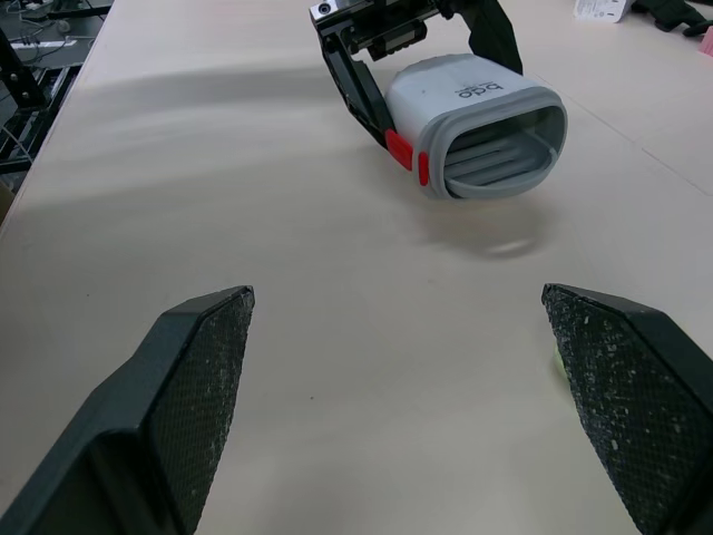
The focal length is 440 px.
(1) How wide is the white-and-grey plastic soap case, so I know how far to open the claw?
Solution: 80mm.
